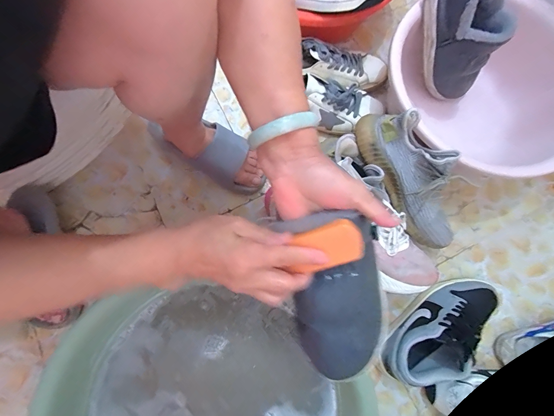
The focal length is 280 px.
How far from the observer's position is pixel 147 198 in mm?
595

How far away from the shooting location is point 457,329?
466 millimetres

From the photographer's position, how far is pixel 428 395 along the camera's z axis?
20.51 inches

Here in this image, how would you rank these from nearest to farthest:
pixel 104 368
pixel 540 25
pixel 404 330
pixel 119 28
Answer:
pixel 119 28
pixel 104 368
pixel 404 330
pixel 540 25

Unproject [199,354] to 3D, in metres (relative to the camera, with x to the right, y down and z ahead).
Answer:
(-0.123, 0.233, 0.439)

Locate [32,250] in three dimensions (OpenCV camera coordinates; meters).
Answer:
(-0.214, 0.037, 0.242)

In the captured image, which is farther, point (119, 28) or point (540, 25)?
point (540, 25)

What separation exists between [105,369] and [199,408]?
161mm

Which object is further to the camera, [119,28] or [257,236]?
[257,236]

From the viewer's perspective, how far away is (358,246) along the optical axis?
0.272 metres

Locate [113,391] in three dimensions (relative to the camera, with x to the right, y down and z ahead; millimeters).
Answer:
(-255, 287, 431)

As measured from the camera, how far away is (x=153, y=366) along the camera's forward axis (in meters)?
0.442

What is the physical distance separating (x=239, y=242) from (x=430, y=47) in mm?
570

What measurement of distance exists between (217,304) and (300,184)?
0.288 meters

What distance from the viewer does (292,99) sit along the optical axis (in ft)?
0.842

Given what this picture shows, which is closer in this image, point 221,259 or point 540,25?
point 221,259

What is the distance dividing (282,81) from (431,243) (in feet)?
1.454

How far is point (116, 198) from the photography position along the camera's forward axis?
59.0cm

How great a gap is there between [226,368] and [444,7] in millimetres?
715

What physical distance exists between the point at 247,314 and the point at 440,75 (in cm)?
61.1

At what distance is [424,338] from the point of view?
1.508 ft

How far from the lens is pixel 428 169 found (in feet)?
1.632

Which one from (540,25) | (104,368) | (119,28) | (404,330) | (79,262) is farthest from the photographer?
(540,25)
